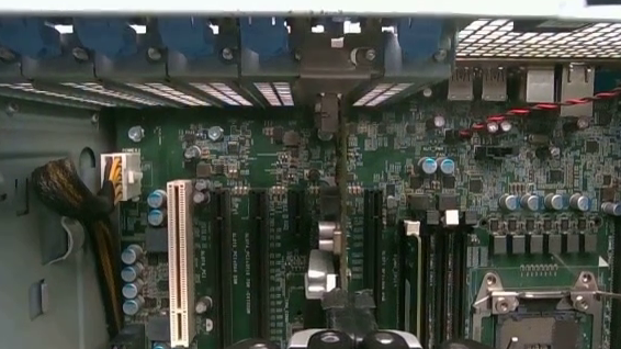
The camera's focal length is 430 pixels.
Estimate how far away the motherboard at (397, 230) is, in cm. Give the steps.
True size ≈ 27.7 cm
Opposite edges: (120, 224), (617, 236)
Apparent size = √((617 - 120)² + (236 - 224)²) = 497 px
Depth = focal length × true size / apparent size = 430 × 27.7 / 497 = 24.0 cm
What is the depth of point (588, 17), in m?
0.087
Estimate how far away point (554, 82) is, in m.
0.213
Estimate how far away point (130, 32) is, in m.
0.112
